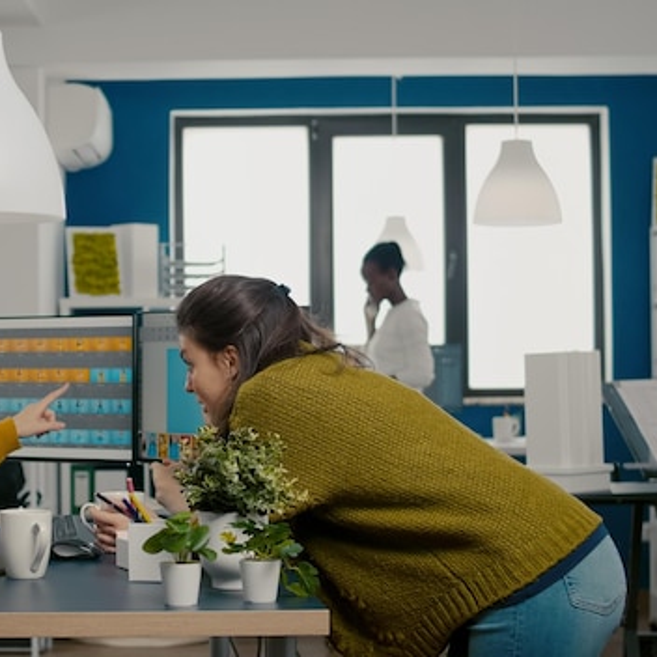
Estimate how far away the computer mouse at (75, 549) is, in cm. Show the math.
Edges: (51, 550), (99, 550)
True span ≈ 8.1 cm
Span in the image = 99 - 51 = 48 px
Focal length ≈ 1420 px
Distance from the camera = focal length * true span / span in the image = 1420 * 8.1 / 48 = 239.6 cm
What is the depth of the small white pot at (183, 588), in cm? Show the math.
Edges: (179, 562), (179, 609)
True span ≈ 6.2 cm
Span in the image = 609 - 562 = 47 px
Distance from the camera = focal length * true span / span in the image = 1420 * 6.2 / 47 = 187.3 cm
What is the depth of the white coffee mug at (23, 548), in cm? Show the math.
Edges: (26, 508), (26, 579)
True span ≈ 10.8 cm
Span in the image = 579 - 508 = 71 px
Distance from the camera = focal length * true span / span in the image = 1420 * 10.8 / 71 = 216.0 cm
